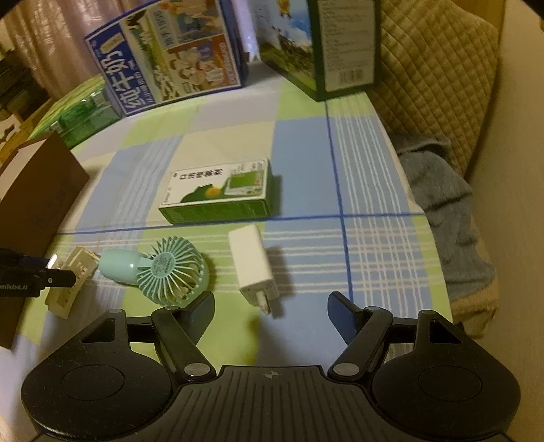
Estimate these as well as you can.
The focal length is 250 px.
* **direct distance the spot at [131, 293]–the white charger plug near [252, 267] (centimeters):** 14
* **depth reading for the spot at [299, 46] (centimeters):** 30
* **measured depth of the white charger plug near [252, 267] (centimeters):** 18
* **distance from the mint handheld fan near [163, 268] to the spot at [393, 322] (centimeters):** 18
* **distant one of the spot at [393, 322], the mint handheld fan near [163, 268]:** mint handheld fan near [163, 268]
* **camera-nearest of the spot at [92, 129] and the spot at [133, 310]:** spot at [133, 310]
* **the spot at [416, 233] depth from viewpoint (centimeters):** 22
